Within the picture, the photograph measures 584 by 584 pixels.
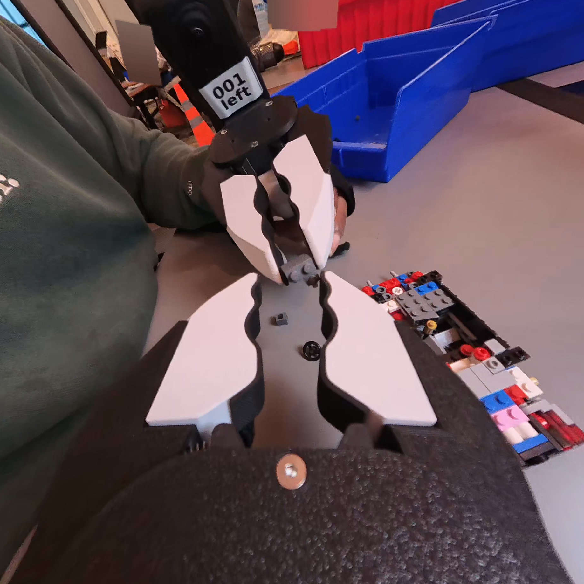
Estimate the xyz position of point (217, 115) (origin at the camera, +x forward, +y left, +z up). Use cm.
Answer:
(19.6, 5.7, 13.6)

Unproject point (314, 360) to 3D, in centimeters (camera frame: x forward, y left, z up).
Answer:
(19.9, -1.7, -5.3)

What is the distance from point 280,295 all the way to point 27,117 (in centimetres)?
25.9

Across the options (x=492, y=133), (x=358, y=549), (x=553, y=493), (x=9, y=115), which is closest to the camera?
(x=358, y=549)

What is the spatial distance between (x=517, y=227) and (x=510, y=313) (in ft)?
0.336

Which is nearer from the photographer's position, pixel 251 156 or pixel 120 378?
pixel 251 156

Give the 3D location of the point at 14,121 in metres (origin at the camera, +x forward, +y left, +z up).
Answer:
(0.204, 0.222, 0.137)

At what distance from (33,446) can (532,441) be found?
29.4cm

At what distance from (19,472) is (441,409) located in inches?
9.95

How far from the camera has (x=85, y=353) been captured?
19.9 cm

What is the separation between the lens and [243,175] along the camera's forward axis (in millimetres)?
184

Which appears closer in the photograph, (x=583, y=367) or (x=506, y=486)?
(x=506, y=486)

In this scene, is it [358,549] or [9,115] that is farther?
[9,115]

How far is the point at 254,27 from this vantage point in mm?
1457

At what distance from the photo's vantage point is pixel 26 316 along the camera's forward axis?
0.177 meters

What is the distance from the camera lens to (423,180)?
1.064 feet

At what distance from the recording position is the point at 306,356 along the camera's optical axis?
7.91 inches

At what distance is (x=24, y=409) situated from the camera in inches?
6.21

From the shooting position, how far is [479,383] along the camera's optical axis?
0.467ft

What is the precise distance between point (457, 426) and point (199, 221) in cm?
36.0

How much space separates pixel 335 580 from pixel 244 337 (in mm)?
60

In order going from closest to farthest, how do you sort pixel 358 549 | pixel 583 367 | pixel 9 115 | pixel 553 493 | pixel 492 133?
1. pixel 358 549
2. pixel 553 493
3. pixel 583 367
4. pixel 9 115
5. pixel 492 133

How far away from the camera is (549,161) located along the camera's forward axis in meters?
0.288
